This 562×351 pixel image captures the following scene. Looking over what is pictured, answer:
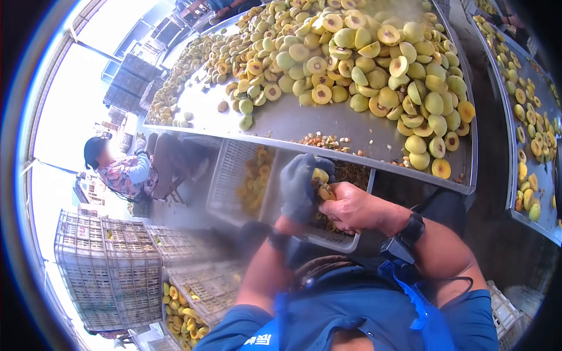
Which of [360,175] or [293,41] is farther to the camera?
[360,175]

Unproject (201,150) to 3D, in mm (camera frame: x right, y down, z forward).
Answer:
(-753, -229, 1270)

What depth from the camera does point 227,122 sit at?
0.761 meters

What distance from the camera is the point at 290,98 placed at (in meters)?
0.601

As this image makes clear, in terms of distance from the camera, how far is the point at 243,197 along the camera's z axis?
0.987 m

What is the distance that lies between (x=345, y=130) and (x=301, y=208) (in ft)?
0.972

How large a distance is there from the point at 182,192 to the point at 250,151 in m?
0.979

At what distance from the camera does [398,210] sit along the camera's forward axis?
0.267 metres

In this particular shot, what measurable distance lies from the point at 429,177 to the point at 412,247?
0.190 metres

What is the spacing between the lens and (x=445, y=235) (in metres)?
0.236

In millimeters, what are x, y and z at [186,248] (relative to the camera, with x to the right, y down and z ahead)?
(-605, 378, 800)

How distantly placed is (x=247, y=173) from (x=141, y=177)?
2.675 ft

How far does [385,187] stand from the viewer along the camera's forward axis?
71.7cm

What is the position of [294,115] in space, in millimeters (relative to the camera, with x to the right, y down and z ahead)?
(-7, -211, 575)

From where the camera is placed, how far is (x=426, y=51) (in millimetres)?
292

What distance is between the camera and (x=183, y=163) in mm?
1259

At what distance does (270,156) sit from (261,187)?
17.4 cm

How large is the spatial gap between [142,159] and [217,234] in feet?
2.699

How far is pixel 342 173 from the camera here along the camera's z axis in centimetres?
85.2
